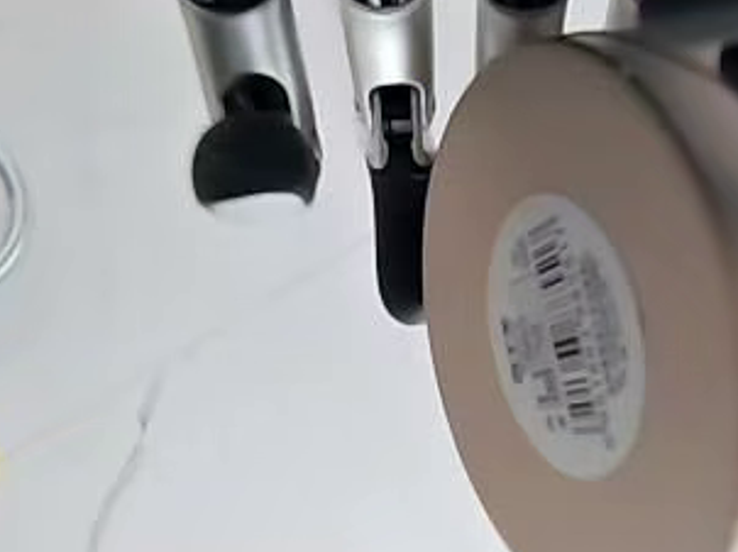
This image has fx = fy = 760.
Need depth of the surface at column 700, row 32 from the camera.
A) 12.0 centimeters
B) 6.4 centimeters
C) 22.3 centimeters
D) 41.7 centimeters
B
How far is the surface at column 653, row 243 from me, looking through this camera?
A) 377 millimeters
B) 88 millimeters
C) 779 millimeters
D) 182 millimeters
B
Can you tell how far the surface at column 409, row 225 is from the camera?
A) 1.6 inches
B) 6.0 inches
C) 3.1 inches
B
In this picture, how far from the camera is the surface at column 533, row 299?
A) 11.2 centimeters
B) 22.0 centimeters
A
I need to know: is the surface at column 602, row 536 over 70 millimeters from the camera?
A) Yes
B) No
A
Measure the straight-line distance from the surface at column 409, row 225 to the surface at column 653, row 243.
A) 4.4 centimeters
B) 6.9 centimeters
B
